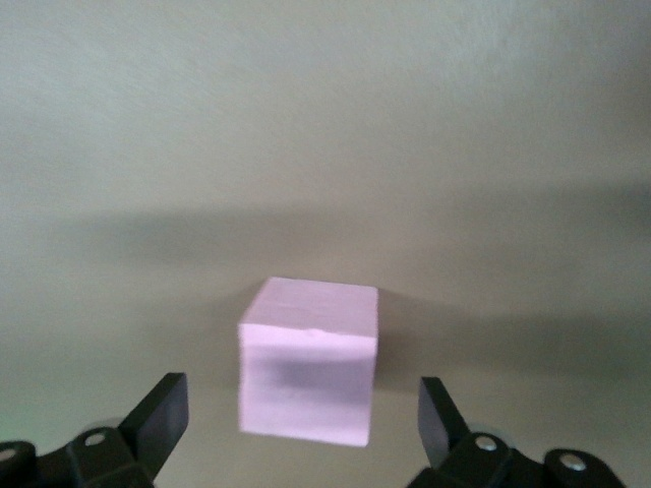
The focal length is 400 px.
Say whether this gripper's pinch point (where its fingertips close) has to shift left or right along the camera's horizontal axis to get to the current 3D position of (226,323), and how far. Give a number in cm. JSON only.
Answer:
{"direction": "left", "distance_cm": 5.2}

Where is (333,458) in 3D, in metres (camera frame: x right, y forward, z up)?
(0.003, 0.263, -0.140)

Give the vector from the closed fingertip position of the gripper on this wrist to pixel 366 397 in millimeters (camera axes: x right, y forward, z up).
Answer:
(27, 13, -5)

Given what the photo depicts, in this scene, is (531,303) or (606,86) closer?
(606,86)

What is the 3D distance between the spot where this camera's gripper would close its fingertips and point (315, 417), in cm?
2.5

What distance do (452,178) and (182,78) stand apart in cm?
14.9

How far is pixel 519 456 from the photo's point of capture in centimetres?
10.5

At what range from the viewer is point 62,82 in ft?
0.692

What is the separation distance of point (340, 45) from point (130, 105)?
0.380 ft

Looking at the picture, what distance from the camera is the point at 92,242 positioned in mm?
236

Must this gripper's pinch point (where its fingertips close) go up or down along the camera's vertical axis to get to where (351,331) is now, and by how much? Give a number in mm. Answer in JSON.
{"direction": "up", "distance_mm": 26}

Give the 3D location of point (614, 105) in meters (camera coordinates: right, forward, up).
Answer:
(0.137, 0.187, 0.068)

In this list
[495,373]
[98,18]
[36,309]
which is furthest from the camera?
[36,309]

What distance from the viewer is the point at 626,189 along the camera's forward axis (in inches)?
7.74

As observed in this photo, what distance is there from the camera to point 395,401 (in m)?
0.245

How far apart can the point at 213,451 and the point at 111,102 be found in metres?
0.232

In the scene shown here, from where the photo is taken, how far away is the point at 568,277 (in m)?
0.212

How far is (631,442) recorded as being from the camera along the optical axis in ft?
0.773

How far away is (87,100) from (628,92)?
273mm

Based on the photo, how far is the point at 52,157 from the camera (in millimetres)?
223

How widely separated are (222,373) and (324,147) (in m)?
0.156

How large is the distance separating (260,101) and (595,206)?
180mm

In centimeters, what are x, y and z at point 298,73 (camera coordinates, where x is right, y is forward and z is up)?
(-1.5, 19.7, 8.8)

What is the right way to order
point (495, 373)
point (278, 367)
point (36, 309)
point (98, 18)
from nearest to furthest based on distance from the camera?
point (278, 367) → point (98, 18) → point (495, 373) → point (36, 309)

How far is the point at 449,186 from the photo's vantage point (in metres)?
0.205

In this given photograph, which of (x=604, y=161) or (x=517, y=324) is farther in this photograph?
(x=517, y=324)
